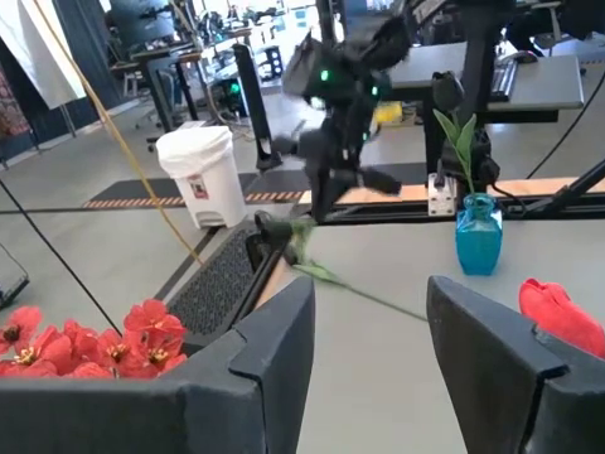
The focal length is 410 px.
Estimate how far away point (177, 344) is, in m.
0.236
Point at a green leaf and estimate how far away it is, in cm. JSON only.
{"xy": [448, 125], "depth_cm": 70.0}
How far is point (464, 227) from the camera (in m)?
0.627
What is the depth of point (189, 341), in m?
1.029
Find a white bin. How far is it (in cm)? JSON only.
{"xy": [195, 150], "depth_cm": 232.3}
